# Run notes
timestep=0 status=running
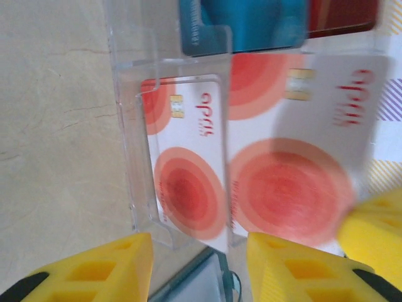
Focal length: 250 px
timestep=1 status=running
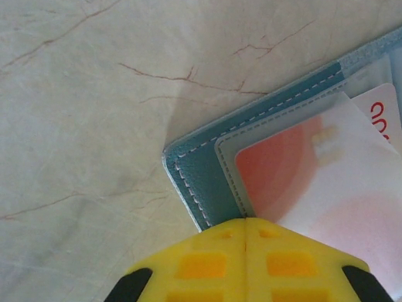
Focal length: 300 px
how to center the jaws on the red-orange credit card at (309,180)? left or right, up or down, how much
Right 0.8 inches; up 0.6 inches.
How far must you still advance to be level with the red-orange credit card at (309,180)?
0.2 inches.
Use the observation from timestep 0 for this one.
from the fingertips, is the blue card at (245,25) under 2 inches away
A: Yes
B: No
B: No
